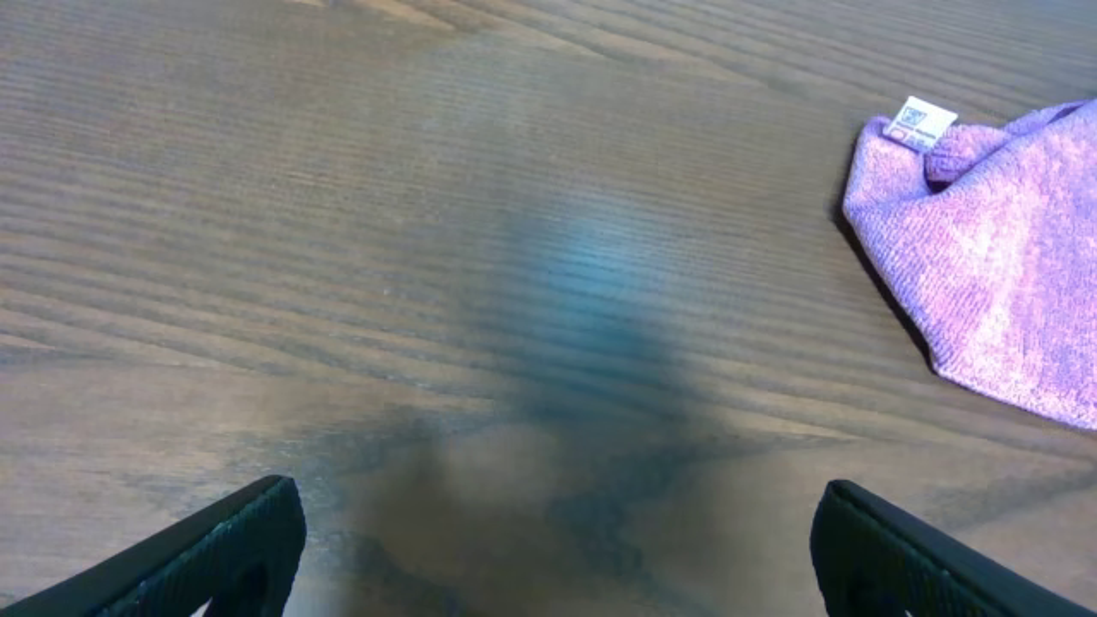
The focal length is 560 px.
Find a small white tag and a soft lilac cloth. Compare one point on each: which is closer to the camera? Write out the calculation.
Small white tag: pixel (916, 129), depth ≈ 27.1 cm
Soft lilac cloth: pixel (969, 213), depth ≈ 23.5 cm
Depths: 23.5 < 27.1
Closer to the camera: soft lilac cloth
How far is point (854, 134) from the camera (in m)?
0.279
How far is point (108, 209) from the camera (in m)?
0.197
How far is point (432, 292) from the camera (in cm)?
20.2
